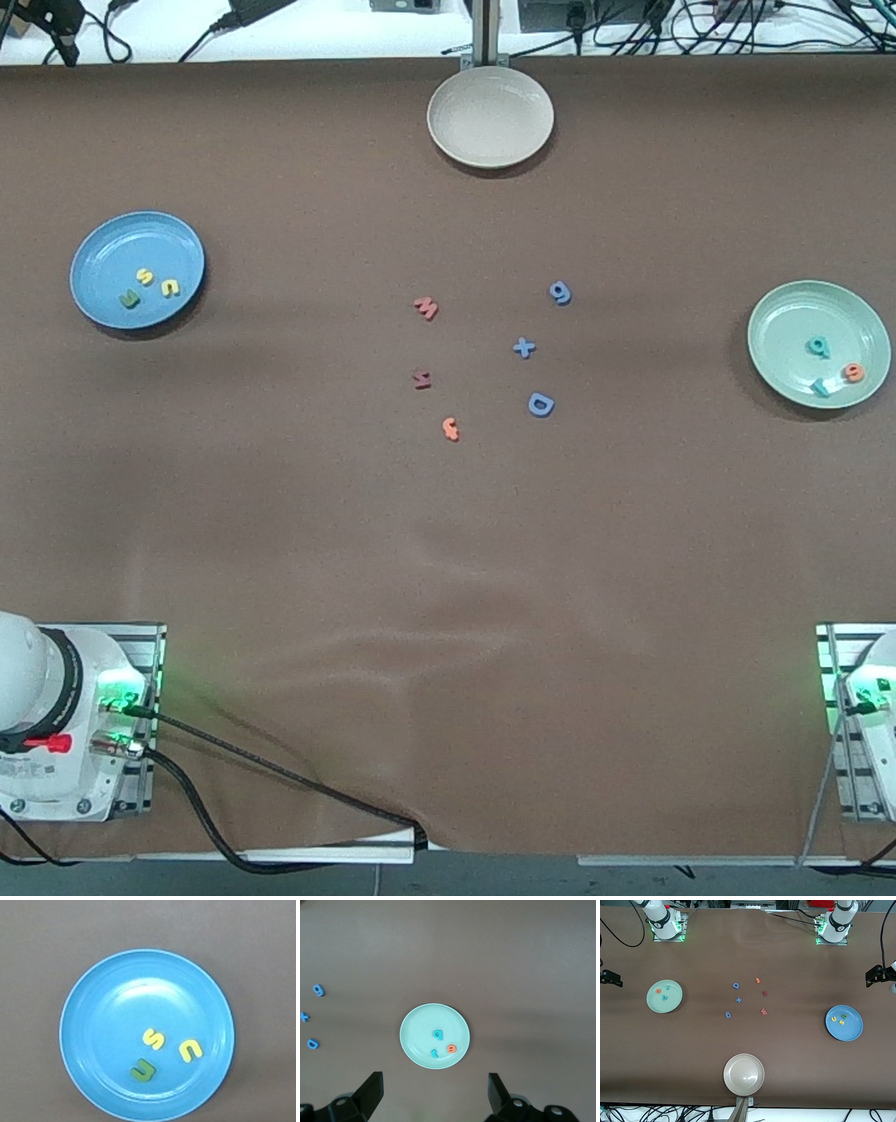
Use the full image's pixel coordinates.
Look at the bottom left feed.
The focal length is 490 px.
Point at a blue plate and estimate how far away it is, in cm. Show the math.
Position in the image: (97, 1090)
Opposite edges: (59, 1036), (235, 1036)
Apparent span = 235 - 59 = 176 px
Physical span ~ 19.9 cm
Depth = focal length * physical span / apparent span = 490 * 19.9 / 176 = 55.4 cm
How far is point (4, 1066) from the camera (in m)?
0.588
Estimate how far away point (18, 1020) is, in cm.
58.0
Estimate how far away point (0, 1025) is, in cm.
58.2
